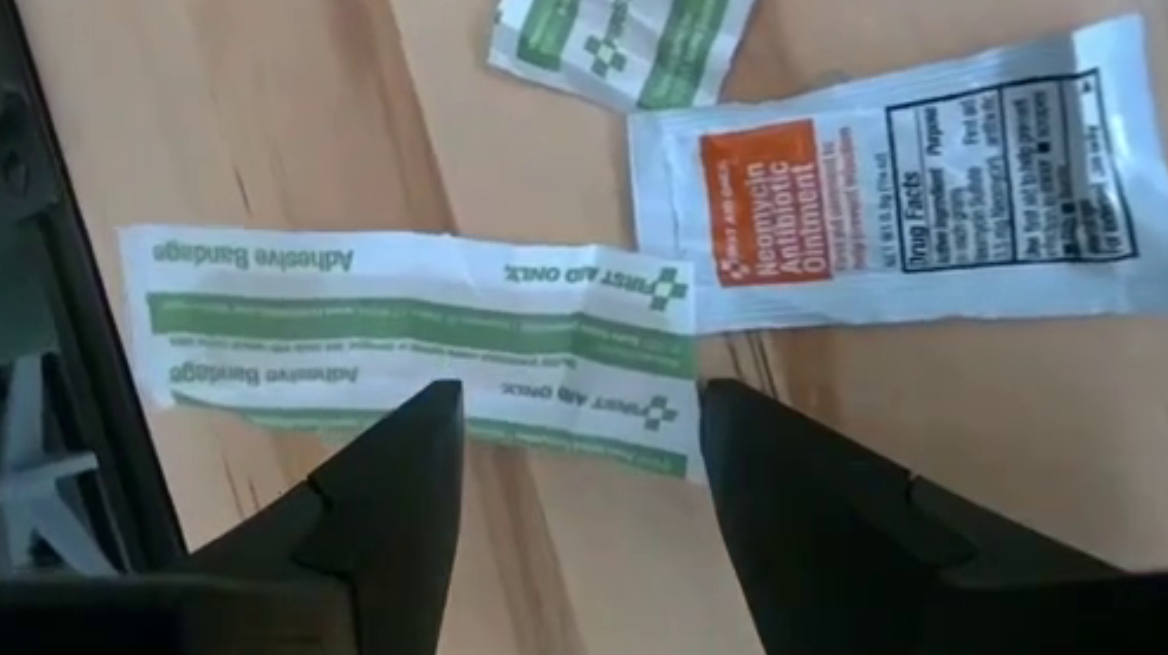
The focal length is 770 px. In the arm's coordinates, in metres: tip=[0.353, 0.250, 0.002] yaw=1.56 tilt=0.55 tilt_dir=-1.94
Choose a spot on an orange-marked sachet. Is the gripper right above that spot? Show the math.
Orange-marked sachet: pixel (913, 183)
Going straight down, the gripper lands at: (615, 393)
Gap right in the image ~ 0.037 m
Gap up in the image ~ 0.032 m
Image right, in the arm's axes = (cos(yaw), sin(yaw)) = (cos(1.56), sin(1.56)) = (0.011, 1.000)
Image up, in the arm's axes = (-sin(yaw), cos(yaw)) = (-1.000, 0.011)
Move = gap right * image right + gap up * image up = 0.037 * (0.011, 1.000) + 0.032 * (-1.000, 0.011) = (-0.032, 0.037) m
Target = tip + move = (0.353, 0.250) + (-0.032, 0.037) = (0.321, 0.287) m
Distance to move = sqrt((-0.032)**2 + 0.037**2) = 0.049 m
Lined up (within 0.02 m)? 0.049 >= 0.02, so no
